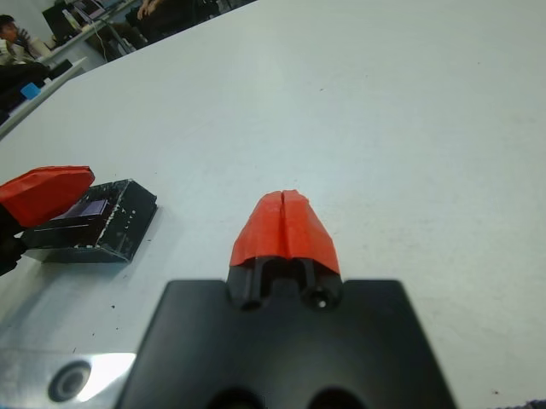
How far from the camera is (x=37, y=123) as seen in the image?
22.56 inches

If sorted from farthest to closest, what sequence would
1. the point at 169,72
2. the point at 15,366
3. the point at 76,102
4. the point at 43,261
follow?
the point at 76,102 → the point at 169,72 → the point at 43,261 → the point at 15,366

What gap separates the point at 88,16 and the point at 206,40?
118.41 inches

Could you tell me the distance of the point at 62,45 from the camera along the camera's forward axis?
7.126 ft

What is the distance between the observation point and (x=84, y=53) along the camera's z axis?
250.0 centimetres

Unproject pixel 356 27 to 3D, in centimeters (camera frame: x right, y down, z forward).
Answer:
(8.8, -22.8, 29.8)

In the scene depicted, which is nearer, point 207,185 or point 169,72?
point 207,185

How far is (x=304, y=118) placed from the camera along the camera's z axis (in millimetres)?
214

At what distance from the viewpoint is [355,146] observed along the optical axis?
17.2 centimetres

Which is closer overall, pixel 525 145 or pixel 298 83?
pixel 525 145

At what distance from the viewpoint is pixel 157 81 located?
42.7cm

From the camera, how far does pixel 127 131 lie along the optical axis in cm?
34.0

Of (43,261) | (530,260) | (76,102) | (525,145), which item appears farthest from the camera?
(76,102)

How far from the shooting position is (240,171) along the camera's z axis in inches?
7.82

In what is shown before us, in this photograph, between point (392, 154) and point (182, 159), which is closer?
point (392, 154)

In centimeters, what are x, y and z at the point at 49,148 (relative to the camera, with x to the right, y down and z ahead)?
(-38.7, -12.1, 41.9)

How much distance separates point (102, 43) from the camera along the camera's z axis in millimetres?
2596

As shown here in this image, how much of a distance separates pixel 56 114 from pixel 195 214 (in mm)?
613

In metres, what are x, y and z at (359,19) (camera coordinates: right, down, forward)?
(0.097, -0.249, 0.311)

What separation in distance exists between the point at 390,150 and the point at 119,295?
19.4 cm

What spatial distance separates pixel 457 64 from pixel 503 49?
0.04m

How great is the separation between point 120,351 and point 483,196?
202mm

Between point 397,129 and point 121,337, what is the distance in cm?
21.1
